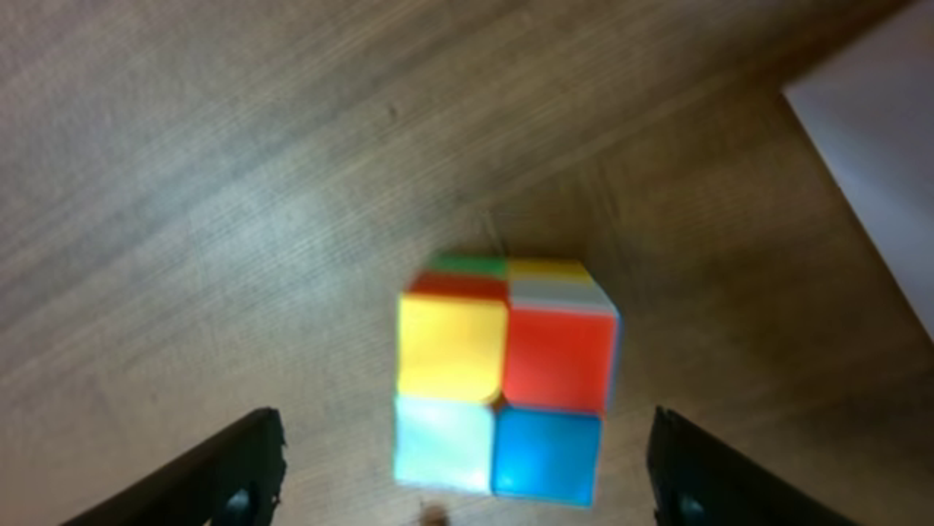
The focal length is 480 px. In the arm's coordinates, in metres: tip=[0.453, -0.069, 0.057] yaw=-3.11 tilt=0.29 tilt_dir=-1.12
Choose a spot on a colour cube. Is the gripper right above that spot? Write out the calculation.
Colour cube: at (511, 322)
Spot straight below the gripper: (472, 392)
Offset right in the image ≈ 0.009 m
Offset up in the image ≈ 0.018 m
Image right, in the arm's axes = (cos(yaw), sin(yaw)) = (cos(-3.11), sin(-3.11)) = (-1.000, -0.032)
Image up, in the arm's axes = (-sin(yaw), cos(yaw)) = (0.032, -1.000)
Move = offset right × image right + offset up × image up = 0.009 × (-1.000, -0.032) + 0.018 × (0.032, -1.000) = (-0.008, -0.018) m
Target = tip + move = (0.453, -0.069) + (-0.008, -0.018) = (0.445, -0.087) m
Length of the move = √((-0.008)² + (-0.018)²) = 0.01970 m
Lined up (within 0.02 m)? 0.01970 < 0.02, so yes
